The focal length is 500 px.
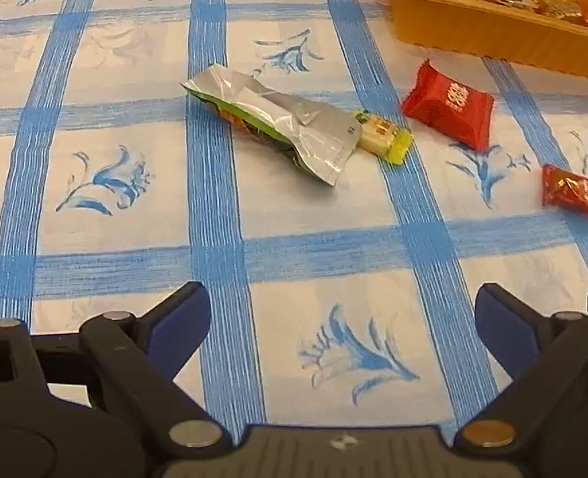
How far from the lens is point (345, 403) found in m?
0.235

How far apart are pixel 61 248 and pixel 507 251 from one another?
0.260 meters

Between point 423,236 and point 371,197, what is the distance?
0.039 m

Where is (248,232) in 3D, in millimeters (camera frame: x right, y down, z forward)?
(-25, -3, 277)

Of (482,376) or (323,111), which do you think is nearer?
(482,376)

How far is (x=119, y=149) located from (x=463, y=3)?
25.3cm

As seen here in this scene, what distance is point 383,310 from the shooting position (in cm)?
26.2

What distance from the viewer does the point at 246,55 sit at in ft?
1.151

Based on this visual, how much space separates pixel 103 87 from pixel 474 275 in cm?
27.3

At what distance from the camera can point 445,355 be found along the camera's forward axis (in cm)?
25.1

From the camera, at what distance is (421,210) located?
29.6cm

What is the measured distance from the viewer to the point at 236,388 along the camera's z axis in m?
0.234

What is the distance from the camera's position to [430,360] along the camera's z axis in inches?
9.80

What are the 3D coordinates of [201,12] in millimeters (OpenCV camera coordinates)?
(-78, -181, 372)

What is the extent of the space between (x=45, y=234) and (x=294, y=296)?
14.5 cm

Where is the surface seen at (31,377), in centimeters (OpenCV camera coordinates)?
(-4.4, 2.4, 7.4)

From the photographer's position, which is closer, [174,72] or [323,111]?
[323,111]

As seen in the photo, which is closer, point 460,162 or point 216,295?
point 216,295

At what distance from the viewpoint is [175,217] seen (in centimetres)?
27.7

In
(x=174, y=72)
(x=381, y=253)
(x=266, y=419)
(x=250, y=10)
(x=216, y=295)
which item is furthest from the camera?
(x=250, y=10)

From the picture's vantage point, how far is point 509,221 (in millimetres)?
297

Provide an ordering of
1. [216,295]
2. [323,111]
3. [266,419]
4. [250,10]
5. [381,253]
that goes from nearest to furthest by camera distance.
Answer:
1. [266,419]
2. [216,295]
3. [381,253]
4. [323,111]
5. [250,10]

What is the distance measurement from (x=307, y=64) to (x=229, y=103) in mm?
90
